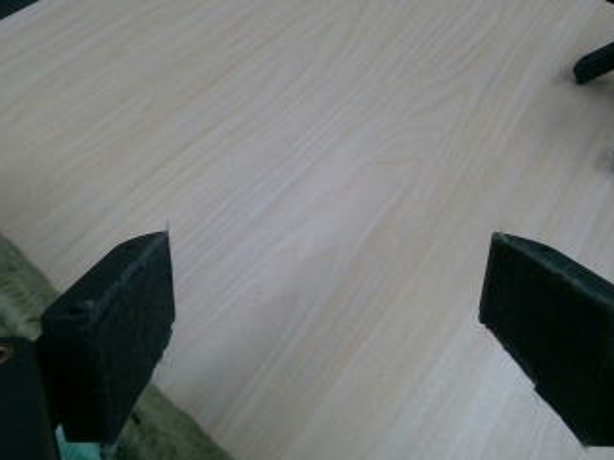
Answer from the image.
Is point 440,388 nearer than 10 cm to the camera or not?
no
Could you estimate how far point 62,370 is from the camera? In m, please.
0.064 m.
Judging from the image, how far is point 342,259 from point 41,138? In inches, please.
It's about 9.3 in.
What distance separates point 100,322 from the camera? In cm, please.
Close to 6.5 cm.
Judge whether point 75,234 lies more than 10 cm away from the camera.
yes
